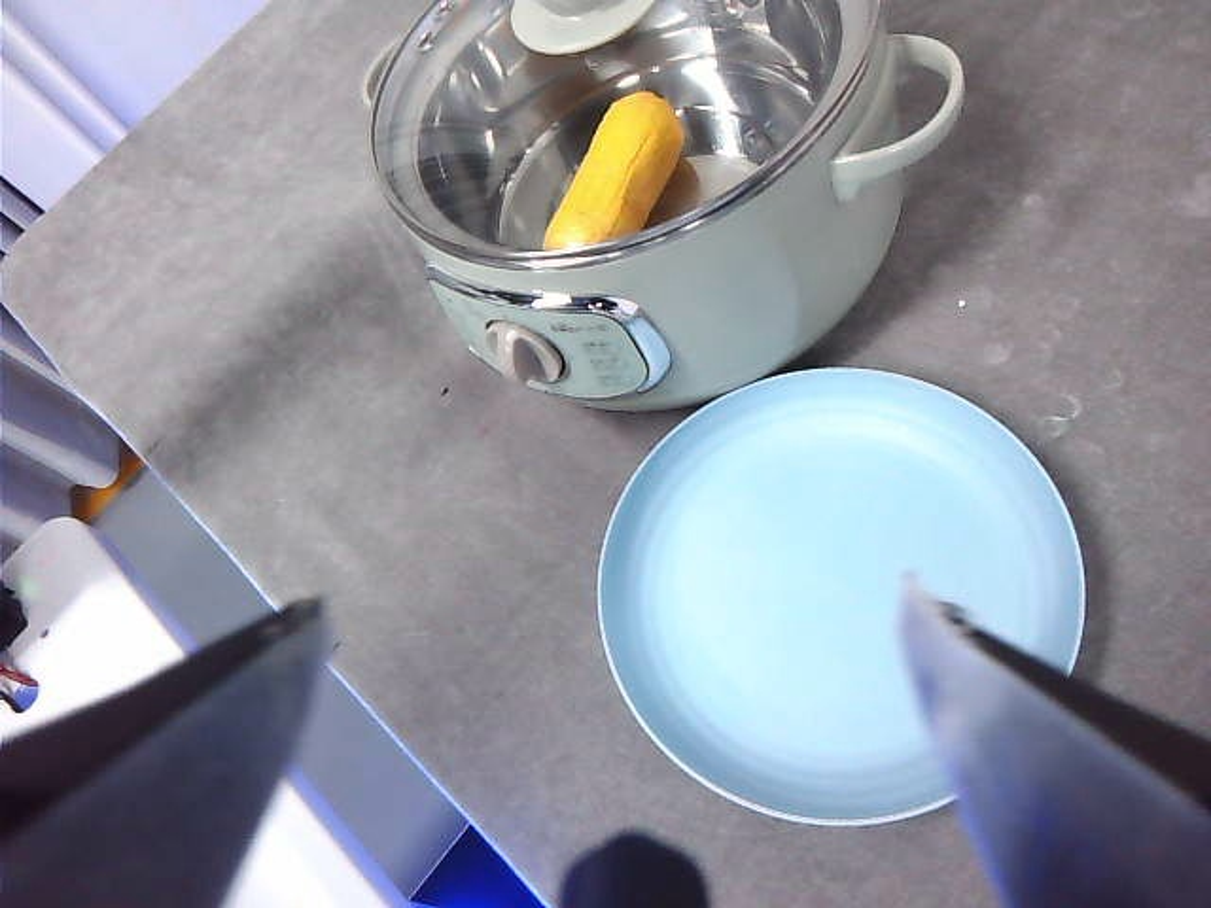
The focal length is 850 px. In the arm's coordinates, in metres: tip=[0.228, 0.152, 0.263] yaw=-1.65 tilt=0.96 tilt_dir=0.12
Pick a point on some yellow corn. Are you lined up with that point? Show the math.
Yellow corn: at (636, 142)
Where the gripper would land if it went straight down: (783, 842)
Offset right in the image ~ -0.034 m
Offset up in the image ~ 0.309 m
Image right, in the arm's axes = (cos(yaw), sin(yaw)) = (cos(-1.65), sin(-1.65)) = (-0.079, -0.997)
Image up, in the arm's axes = (-sin(yaw), cos(yaw)) = (0.997, -0.079)
Move = offset right * image right + offset up * image up = -0.034 * (-0.079, -0.997) + 0.309 * (0.997, -0.079) = (0.311, 0.009) m
Goal = tip + move = (0.228, 0.152) + (0.311, 0.009) = (0.539, 0.161) m
Distance to move = sqrt(0.311**2 + 0.009**2) = 0.311 m
Lined up (within 0.02 m)? 0.311 >= 0.02, so no
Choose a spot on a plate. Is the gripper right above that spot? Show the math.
Plate: at (767, 534)
Where the gripper would land if it went straight down: (783, 842)
Offset right in the image ~ 0.007 m
Offset up in the image ~ 0.130 m
Image right, in the arm's axes = (cos(yaw), sin(yaw)) = (cos(-1.65), sin(-1.65)) = (-0.079, -0.997)
Image up, in the arm's axes = (-sin(yaw), cos(yaw)) = (0.997, -0.079)
Move = offset right * image right + offset up * image up = 0.007 * (-0.079, -0.997) + 0.130 * (0.997, -0.079) = (0.129, -0.017) m
Goal = tip + move = (0.228, 0.152) + (0.129, -0.017) = (0.357, 0.135) m
Distance to move = sqrt(0.129**2 + (-0.017)**2) = 0.130 m
Lined up (within 0.02 m)? 0.130 >= 0.02, so no
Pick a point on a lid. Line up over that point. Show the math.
Lid: at (485, 122)
Where the gripper would land if it went straight down: (783, 842)
Offset right in the image ~ -0.118 m
Offset up in the image ~ 0.351 m
Image right, in the arm's axes = (cos(yaw), sin(yaw)) = (cos(-1.65), sin(-1.65)) = (-0.079, -0.997)
Image up, in the arm's axes = (-sin(yaw), cos(yaw)) = (0.997, -0.079)
Move = offset right * image right + offset up * image up = -0.118 * (-0.079, -0.997) + 0.351 * (0.997, -0.079) = (0.359, 0.090) m
Goal = tip + move = (0.228, 0.152) + (0.359, 0.090) = (0.587, 0.242) m
Distance to move = sqrt(0.359**2 + 0.090**2) = 0.370 m
Already lined up (within 0.02 m)? 0.370 >= 0.02, so no
